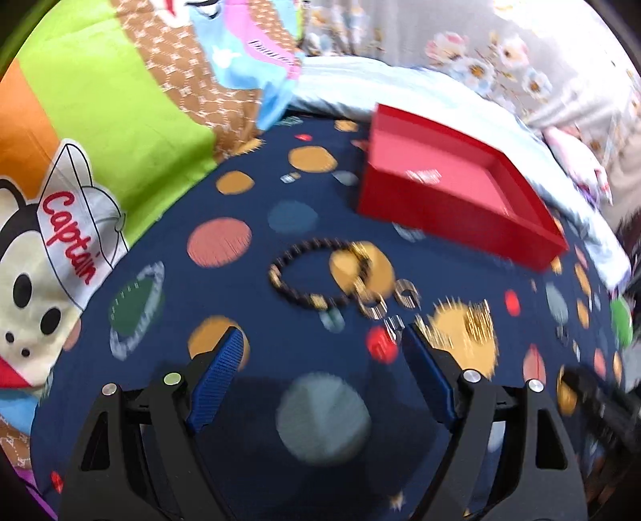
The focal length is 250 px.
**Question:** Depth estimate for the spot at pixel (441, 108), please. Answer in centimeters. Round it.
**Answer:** It's 47 centimeters away.

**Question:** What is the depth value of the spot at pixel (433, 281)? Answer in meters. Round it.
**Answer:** It's roughly 0.17 meters from the lens.

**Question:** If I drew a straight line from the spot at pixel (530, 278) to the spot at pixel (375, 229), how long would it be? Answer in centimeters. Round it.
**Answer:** The distance is about 18 centimeters.

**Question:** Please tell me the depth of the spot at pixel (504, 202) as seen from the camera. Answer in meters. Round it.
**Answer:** 0.28 meters, roughly.

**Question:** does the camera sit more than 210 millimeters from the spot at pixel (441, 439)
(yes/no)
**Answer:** no

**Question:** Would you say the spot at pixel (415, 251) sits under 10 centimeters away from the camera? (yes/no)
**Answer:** no

